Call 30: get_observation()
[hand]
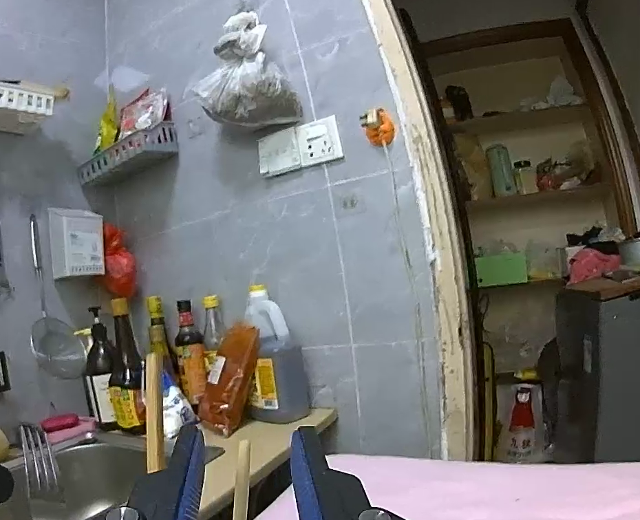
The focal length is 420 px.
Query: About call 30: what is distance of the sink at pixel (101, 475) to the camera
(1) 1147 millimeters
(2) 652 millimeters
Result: 2
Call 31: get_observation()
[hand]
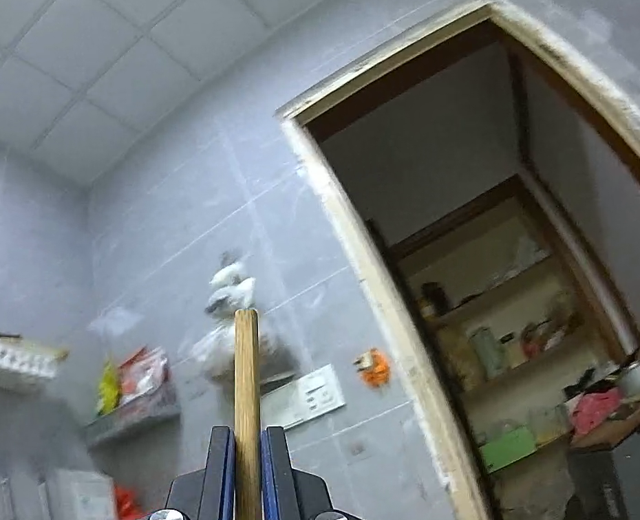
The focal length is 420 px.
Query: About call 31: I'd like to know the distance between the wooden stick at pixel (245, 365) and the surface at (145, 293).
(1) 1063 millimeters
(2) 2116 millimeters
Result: 1
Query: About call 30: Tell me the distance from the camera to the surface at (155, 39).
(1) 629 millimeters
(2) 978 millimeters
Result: 2
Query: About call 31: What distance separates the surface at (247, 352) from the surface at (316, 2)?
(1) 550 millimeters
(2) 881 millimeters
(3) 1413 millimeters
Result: 3
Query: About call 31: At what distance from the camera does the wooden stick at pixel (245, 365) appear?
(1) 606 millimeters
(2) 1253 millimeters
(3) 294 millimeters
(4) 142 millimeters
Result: 4
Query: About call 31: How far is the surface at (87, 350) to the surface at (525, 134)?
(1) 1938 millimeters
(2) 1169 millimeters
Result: 1
